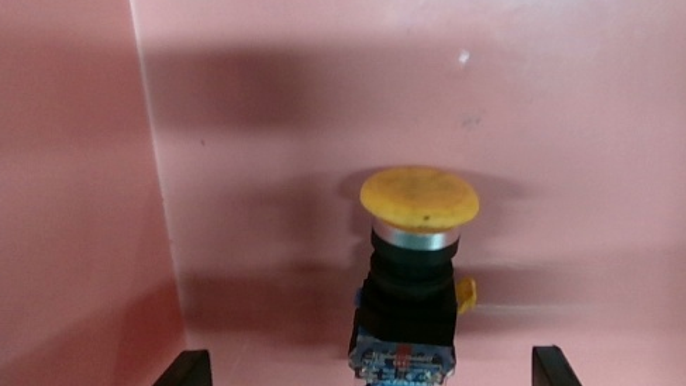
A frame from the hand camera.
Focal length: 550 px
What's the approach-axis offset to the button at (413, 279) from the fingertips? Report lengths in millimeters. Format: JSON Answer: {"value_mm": 21}
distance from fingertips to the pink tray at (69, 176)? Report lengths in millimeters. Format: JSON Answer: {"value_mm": 104}
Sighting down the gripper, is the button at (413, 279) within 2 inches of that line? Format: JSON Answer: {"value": true}
